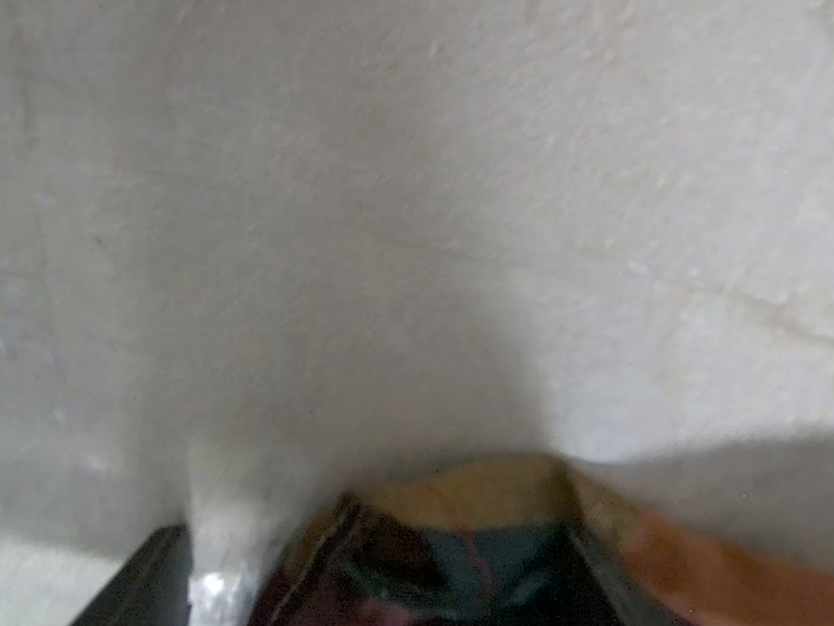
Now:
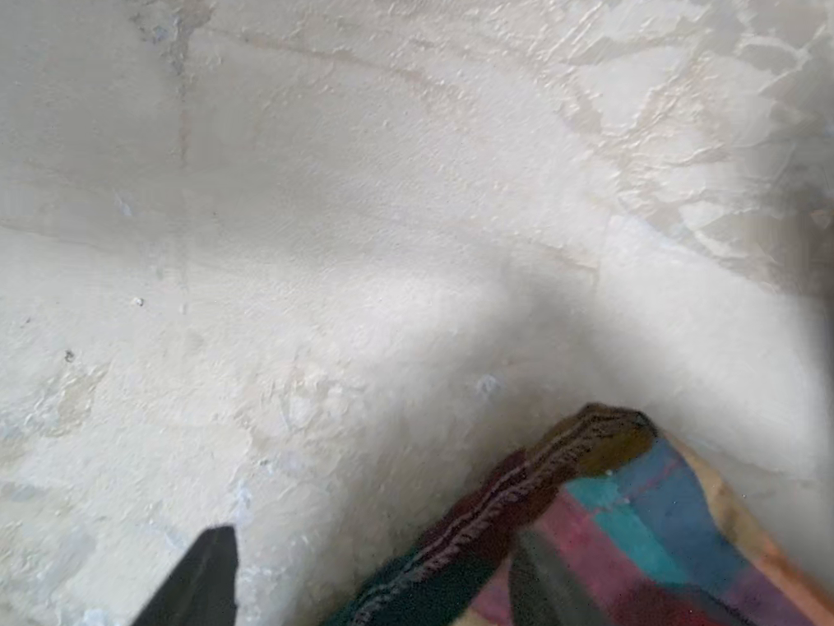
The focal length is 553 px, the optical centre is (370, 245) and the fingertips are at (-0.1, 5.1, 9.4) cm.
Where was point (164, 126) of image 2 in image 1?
out of view
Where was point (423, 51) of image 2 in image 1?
out of view
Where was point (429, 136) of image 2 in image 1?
[530, 73]
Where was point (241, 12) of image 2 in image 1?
out of view
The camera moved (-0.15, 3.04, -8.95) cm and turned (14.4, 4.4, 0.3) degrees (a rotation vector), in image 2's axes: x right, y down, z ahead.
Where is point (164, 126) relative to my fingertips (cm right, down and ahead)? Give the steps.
Match in image 1: out of view, so can't triangulate
Depth ≈ 17.3 cm
Right of the camera ≈ -6.4 cm
Down from the camera ≈ -3.5 cm
Offset = (right, down, depth) - fingertips = (-6.4, -3.5, 17.3) - (-0.1, 5.1, 9.4) = (-6.3, -8.6, 7.9) cm
Between the fingers? no
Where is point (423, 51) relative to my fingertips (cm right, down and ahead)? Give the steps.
Match in image 1: out of view, so can't triangulate
Depth ≈ 18.1 cm
Right of the camera ≈ 1.7 cm
Down from the camera ≈ -5.9 cm
Offset = (right, down, depth) - fingertips = (1.7, -5.9, 18.1) - (-0.1, 5.1, 9.4) = (1.8, -11.0, 8.7) cm
Between the fingers? no
